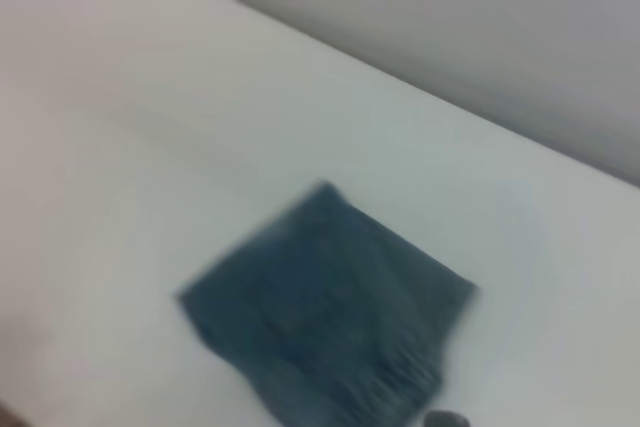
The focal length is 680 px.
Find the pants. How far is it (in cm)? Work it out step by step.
Pixel: (330, 319)
Opposite edges: (246, 240), (430, 400)
Span in pixels = sqrt((430 - 246)^2 + (400 - 240)^2) = 244 px
Actual span: about 25.7 cm
Depth = focal length * actual span / span in pixels = 680 * 25.7 / 244 = 71.6 cm
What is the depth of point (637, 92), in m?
0.739
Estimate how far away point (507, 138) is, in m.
0.804
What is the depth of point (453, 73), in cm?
87.4
